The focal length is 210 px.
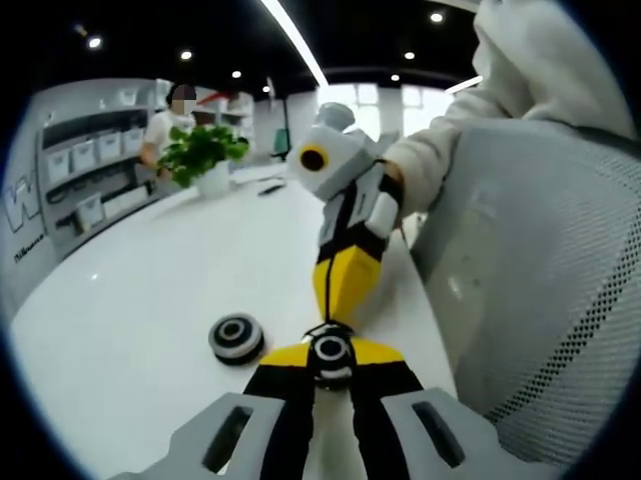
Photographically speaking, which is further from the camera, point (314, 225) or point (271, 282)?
point (314, 225)

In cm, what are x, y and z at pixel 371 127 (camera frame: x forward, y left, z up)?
(444.1, -105.2, 279.5)

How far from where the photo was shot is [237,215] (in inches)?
17.69

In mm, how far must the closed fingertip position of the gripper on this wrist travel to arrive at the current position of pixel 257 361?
60

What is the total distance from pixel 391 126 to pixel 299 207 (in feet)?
16.499

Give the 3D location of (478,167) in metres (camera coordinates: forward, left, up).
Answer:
(0.178, -0.165, 0.084)

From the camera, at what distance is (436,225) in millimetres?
238

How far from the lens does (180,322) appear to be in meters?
0.162

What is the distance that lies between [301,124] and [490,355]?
5515 millimetres

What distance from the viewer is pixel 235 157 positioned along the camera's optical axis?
0.702 m

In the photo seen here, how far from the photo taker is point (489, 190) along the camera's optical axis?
16.1cm

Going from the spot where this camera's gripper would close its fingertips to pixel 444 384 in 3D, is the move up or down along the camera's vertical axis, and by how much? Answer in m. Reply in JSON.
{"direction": "down", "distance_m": 0.032}

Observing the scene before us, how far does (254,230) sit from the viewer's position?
0.357 meters

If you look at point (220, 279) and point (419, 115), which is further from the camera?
point (419, 115)

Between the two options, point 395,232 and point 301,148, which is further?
point 395,232

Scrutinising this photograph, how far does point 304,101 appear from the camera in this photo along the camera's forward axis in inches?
173.70

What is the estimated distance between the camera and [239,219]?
0.421m

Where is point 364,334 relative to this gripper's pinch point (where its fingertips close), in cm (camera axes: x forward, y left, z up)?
(3.5, -2.5, -1.0)

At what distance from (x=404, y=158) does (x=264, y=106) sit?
17.986 feet

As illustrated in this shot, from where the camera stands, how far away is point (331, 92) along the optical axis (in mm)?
4256

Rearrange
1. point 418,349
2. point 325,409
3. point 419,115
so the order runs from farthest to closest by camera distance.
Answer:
point 419,115
point 418,349
point 325,409

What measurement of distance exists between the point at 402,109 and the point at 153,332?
5.576 metres

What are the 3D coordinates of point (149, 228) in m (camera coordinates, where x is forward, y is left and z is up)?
(0.465, 0.520, 0.048)

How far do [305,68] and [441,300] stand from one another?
5.286 metres

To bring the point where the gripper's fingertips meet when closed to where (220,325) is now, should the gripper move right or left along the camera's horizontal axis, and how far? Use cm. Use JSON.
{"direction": "left", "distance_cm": 8.3}

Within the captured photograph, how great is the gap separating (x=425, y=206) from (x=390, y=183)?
0.099 metres

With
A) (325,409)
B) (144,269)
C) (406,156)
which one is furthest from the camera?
(144,269)
